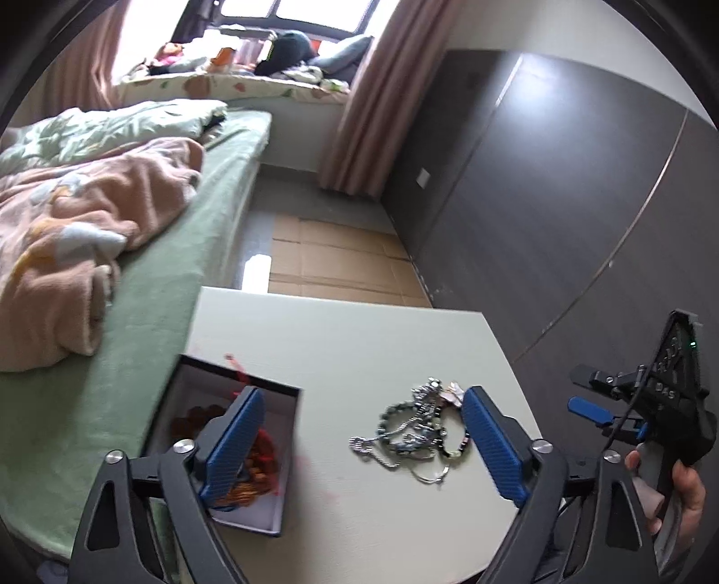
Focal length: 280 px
In this photo, of the spot at pixel (x=278, y=270) and the spot at pixel (x=525, y=387), the one closer to the camera is the spot at pixel (x=525, y=387).
Seen from the camera, the spot at pixel (x=485, y=131) lies at a depth of 85.9cm.
Relative to the camera, the spot at pixel (x=372, y=402) sits at a depth of 27.9cm.
Measured from the camera, the spot at pixel (x=359, y=163) is 143.9cm away.
The image puts the spot at pixel (x=479, y=405) at a depth of 9.5cm.
The camera sees the spot at pixel (x=358, y=213) at a depth of 155.9cm.
